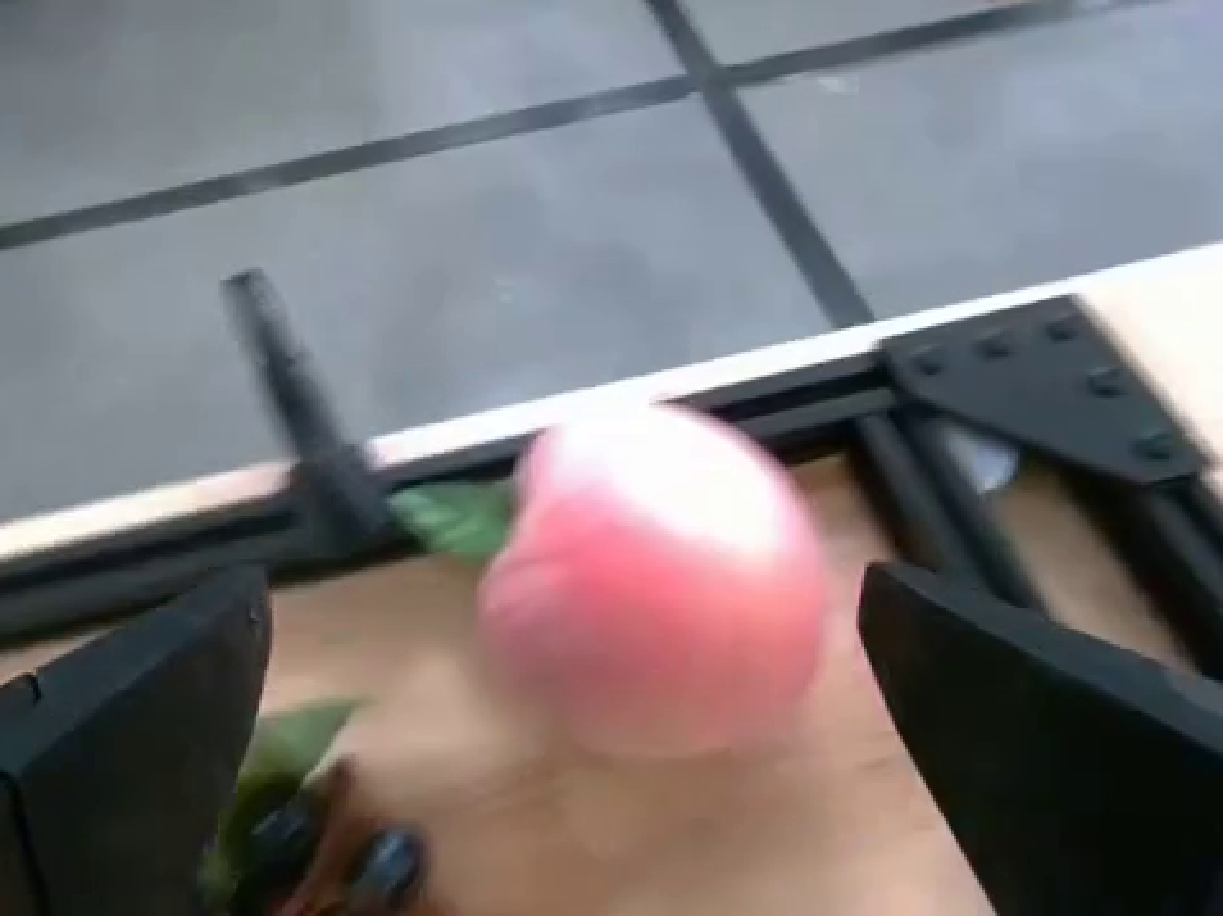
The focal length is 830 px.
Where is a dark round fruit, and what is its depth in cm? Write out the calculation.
Location: (391, 865)
Opposite edges: (349, 869), (424, 869)
Span in pixels = 424 - 349 = 75 px
Real span ~ 1.5 cm
Depth = focal length * real span / span in pixels = 830 * 1.5 / 75 = 16.6 cm
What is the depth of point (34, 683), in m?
0.072
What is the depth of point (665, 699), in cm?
17.1
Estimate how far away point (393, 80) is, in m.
1.793
